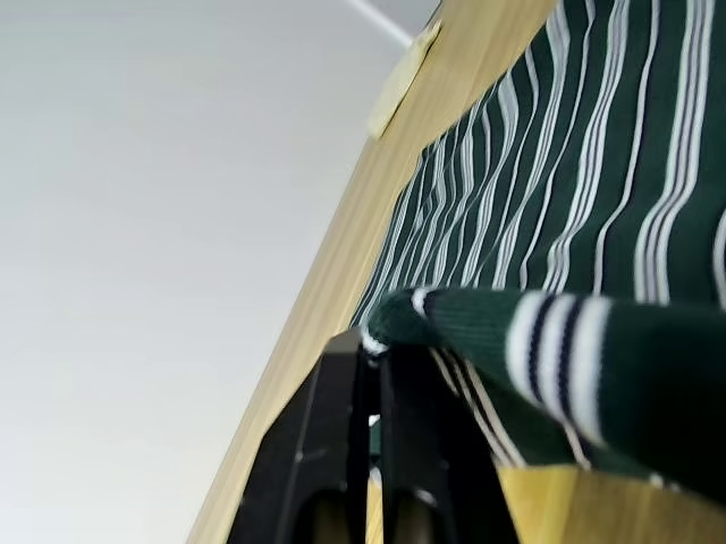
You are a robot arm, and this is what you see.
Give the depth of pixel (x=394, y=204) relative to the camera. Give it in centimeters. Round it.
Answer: 43 cm
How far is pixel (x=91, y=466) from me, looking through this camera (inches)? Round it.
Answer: 22 in
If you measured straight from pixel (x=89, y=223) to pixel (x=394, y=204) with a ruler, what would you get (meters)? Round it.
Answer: 0.54 m
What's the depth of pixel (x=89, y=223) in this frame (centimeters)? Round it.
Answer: 59 cm
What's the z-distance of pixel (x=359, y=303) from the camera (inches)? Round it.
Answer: 16 in
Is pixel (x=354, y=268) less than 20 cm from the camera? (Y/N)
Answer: N
